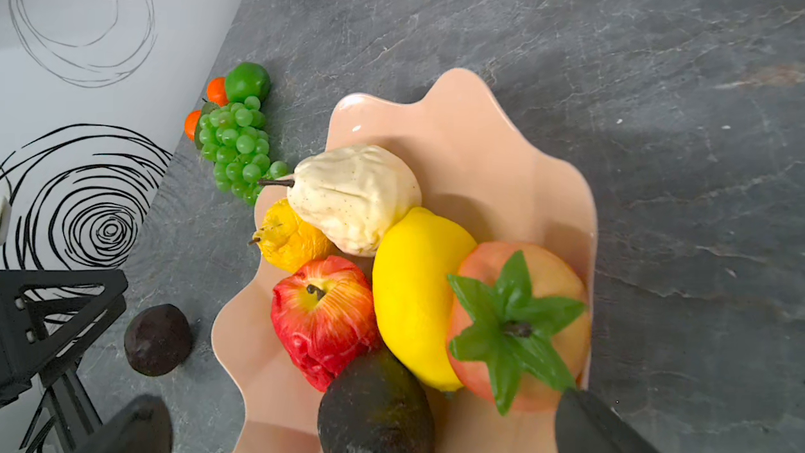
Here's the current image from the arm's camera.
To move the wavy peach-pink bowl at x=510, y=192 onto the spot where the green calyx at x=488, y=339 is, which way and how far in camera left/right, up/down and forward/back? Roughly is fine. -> 0.04 m to the left; 0.04 m down; 0.09 m back
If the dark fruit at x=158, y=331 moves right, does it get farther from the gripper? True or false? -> False
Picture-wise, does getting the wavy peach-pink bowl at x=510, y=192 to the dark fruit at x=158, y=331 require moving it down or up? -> Down
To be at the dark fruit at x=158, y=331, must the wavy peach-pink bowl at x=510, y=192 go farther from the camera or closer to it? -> Farther
